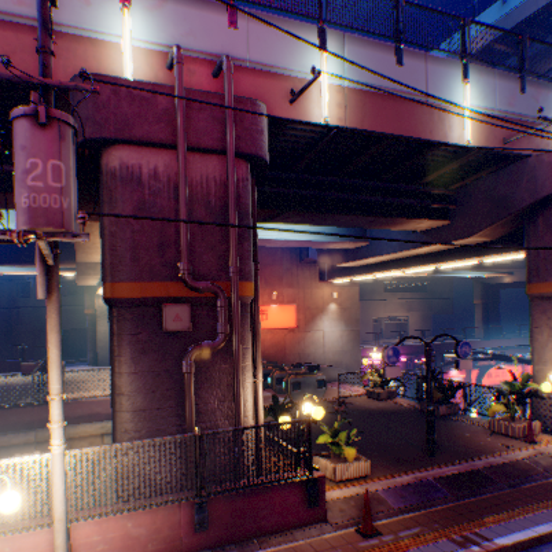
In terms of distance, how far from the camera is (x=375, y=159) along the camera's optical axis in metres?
15.7

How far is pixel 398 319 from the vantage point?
66.9m

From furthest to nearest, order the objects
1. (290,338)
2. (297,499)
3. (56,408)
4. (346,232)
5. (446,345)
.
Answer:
(446,345), (290,338), (346,232), (297,499), (56,408)

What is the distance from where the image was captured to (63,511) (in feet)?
21.4

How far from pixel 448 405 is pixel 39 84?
1642 cm

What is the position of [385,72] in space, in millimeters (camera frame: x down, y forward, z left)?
(-5671, 13102, -3042)

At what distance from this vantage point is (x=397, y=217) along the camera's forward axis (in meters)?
17.3

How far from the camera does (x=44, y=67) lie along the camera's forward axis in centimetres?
707

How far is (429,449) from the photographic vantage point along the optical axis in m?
12.3

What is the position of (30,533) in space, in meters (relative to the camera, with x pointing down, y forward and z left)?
(4.13, 6.52, 3.93)

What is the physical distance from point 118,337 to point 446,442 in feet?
34.3

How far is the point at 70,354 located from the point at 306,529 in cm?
4714

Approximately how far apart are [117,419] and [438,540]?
6702mm

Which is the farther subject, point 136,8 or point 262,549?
point 136,8

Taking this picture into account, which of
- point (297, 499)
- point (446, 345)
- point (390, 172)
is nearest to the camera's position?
point (297, 499)

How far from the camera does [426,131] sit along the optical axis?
13619mm

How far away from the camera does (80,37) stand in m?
9.75

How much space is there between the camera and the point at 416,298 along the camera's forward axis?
2604 inches

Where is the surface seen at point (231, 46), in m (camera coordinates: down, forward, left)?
(-5.53, 11.18, 1.11)

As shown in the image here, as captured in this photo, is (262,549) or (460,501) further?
(460,501)

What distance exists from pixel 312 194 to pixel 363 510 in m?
10.2

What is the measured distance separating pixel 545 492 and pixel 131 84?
42.3 ft

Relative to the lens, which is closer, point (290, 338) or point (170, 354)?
point (170, 354)
